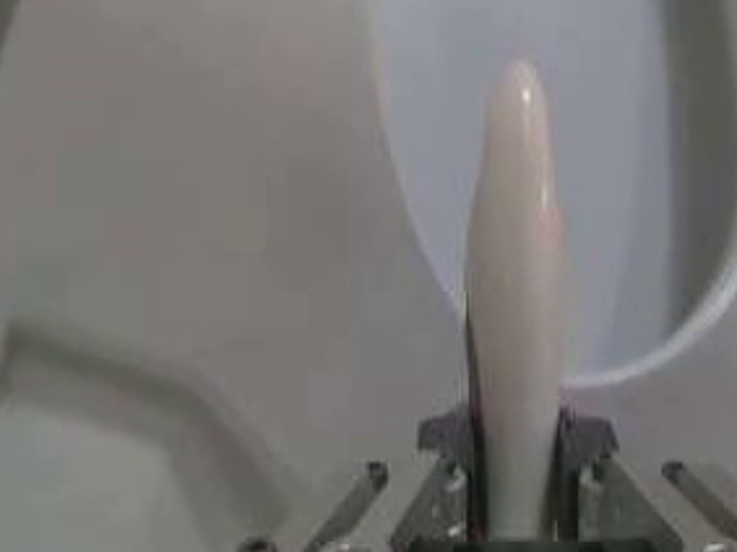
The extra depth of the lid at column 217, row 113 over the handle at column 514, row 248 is 3 in.
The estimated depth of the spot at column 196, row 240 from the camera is 10 in.
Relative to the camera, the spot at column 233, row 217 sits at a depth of 10 in.
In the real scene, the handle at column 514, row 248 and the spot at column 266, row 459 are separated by 5 in, point to point.
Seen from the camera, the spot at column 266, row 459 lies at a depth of 11 in.
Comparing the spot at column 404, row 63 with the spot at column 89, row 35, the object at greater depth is the spot at column 404, row 63.
